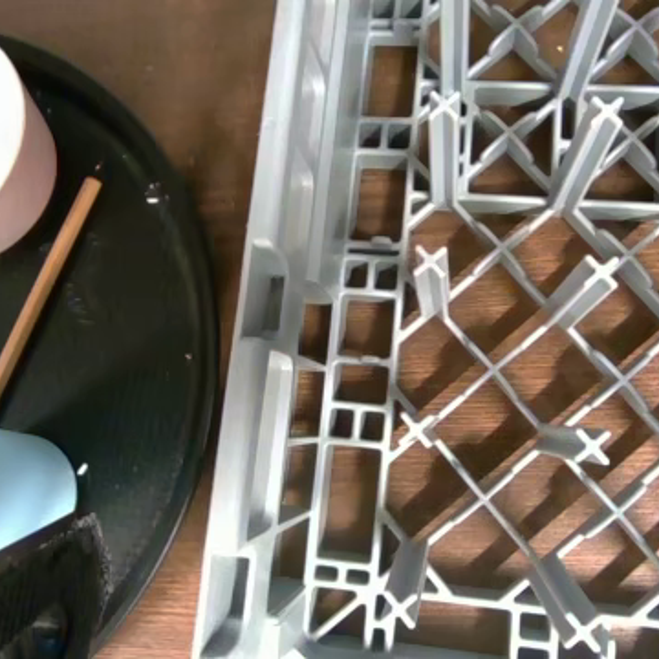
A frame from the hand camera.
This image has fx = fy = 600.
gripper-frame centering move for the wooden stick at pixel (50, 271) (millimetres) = 171 to the left / 27 down
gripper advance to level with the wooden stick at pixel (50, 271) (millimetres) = 211
